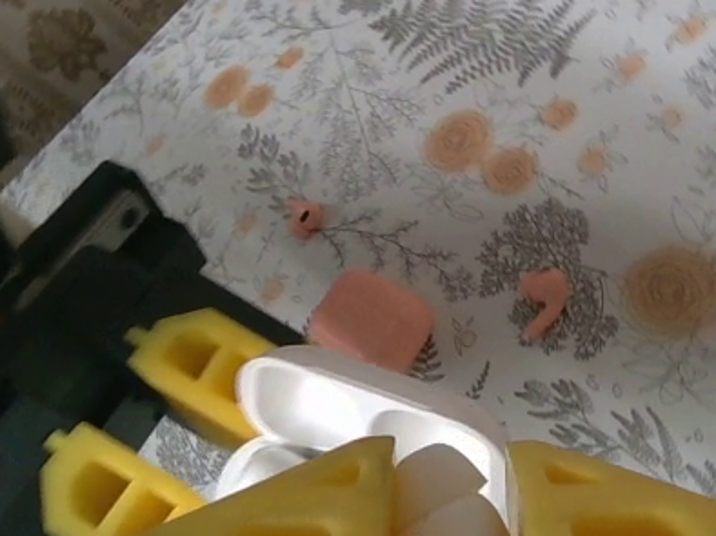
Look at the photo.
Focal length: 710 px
Q: distance between the open case @ <351, 404> and the coral-pink case @ <371, 318>? Report lengths in centimeters. Answer in JSON. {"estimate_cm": 18.9}
How much farther away does the point at <473, 407> sit than the point at <318, 511>? Report lengths in centimeters. Answer in JSON. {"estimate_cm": 6.0}
Figure out whether the open case @ <351, 404> or the point at <549, 458> is nearer the camera. Answer in JSON. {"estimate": "point at <549, 458>"}
Figure out whether the point at <215, 469> or the point at <569, 260> is nearer the camera. Answer in JSON. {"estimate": "point at <569, 260>"}
Tell me the distance between the camera and the coral-pink case @ <371, 318>. Report lengths in centimeters. Answer in JSON. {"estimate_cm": 33.2}
Of the point at <482, 304> and the point at <106, 502>, which lies nearer to the camera? Answer in JSON. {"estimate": "point at <106, 502>"}
